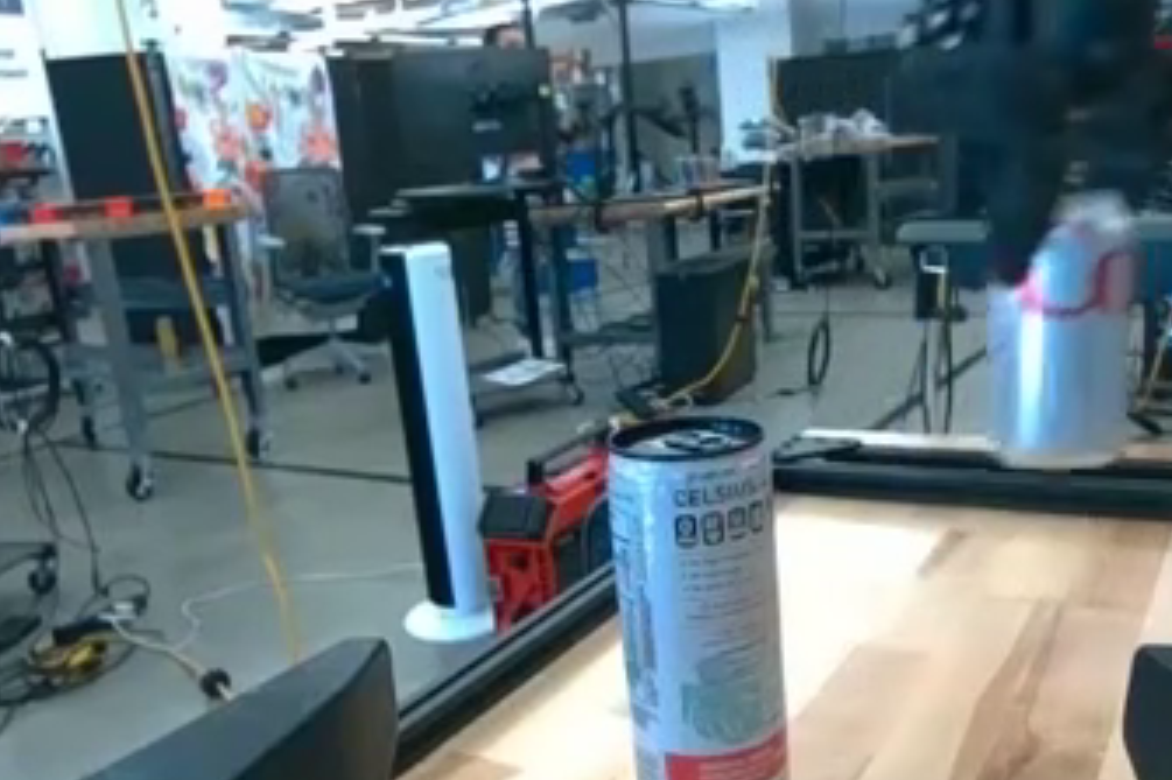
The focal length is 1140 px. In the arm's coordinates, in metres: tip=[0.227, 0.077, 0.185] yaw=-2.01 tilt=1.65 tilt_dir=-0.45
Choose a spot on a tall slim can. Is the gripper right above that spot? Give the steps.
Tall slim can: pixel (697, 641)
Spot straight below the gripper: below the image
Error right in the image ≈ -0.006 m
Error up in the image ≈ 0.261 m
Image right, in the arm's axes = (cos(yaw), sin(yaw)) = (cos(-2.01), sin(-2.01)) = (-0.425, -0.905)
Image up, in the arm's axes = (-sin(yaw), cos(yaw)) = (0.905, -0.425)
Move = error right × image right + error up × image up = -0.006 × (-0.425, -0.905) + 0.261 × (0.905, -0.425) = (0.239, -0.105) m
New position = tip + move = (0.227, 0.077) + (0.239, -0.105) = (0.466, -0.028) m
Distance to move = √(0.239² + (-0.105)²) = 0.261 m
Lined up (within 0.02 m)? 0.261 ≥ 0.02, so no
